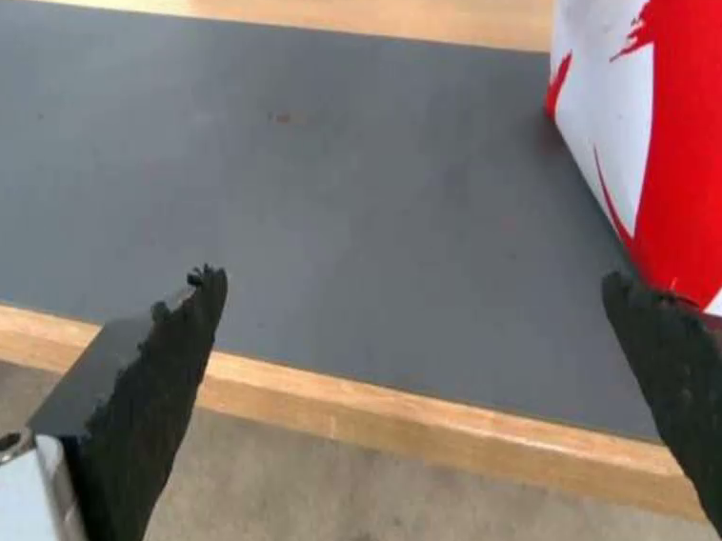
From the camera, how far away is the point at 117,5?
2.048 feet

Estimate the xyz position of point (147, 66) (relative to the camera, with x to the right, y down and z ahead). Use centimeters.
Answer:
(-21.7, -15.6, 48.2)

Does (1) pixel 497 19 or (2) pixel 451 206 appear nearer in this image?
(2) pixel 451 206

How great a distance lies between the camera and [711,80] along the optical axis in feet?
0.606

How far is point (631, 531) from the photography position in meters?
1.006

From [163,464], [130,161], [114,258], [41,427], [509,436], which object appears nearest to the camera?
[41,427]

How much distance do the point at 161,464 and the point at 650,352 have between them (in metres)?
0.110

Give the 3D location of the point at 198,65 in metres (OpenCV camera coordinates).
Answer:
(-0.167, -0.158, 0.486)

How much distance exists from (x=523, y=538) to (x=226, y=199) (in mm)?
944

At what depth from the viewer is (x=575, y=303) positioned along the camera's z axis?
10.27 inches

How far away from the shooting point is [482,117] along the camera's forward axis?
0.409 meters

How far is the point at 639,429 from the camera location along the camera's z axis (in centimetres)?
20.8

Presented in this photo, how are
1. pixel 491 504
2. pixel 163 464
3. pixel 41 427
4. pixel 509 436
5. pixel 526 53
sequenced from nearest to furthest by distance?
pixel 41 427 < pixel 163 464 < pixel 509 436 < pixel 526 53 < pixel 491 504

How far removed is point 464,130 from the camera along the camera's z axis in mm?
394

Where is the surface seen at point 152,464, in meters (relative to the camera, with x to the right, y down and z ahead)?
(-0.041, 0.028, 0.091)

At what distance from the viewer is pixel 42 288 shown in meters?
0.275

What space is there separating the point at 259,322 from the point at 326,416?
0.057 meters

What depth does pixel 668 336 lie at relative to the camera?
10.1cm

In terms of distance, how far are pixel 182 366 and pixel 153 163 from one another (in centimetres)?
29.4

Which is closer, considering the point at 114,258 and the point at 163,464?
the point at 163,464

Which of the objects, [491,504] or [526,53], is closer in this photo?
[526,53]

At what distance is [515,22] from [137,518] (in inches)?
24.21

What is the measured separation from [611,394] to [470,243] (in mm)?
109
